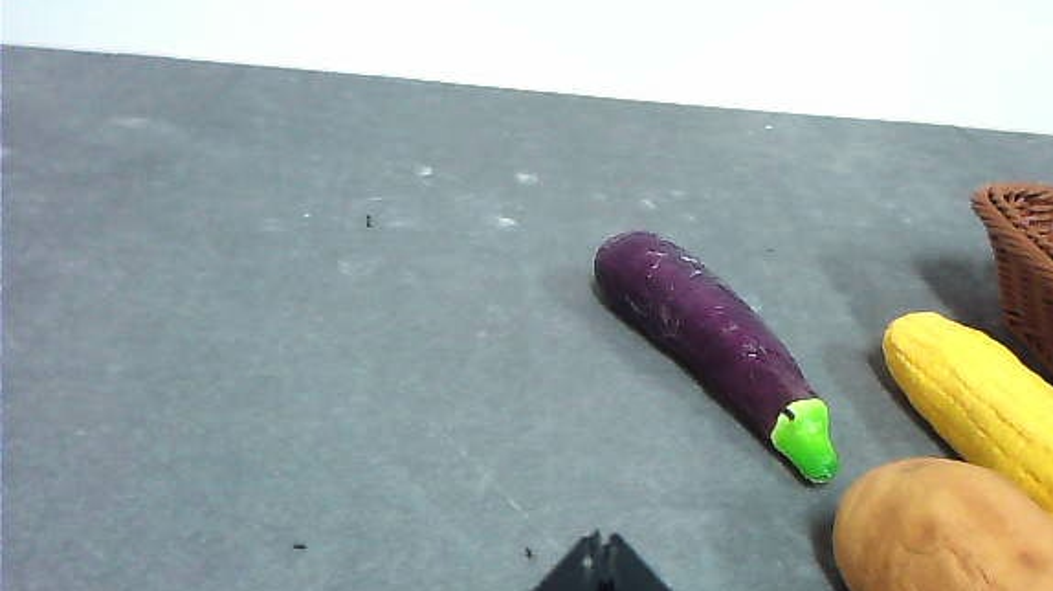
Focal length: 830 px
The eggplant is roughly 3.9 centimeters across.
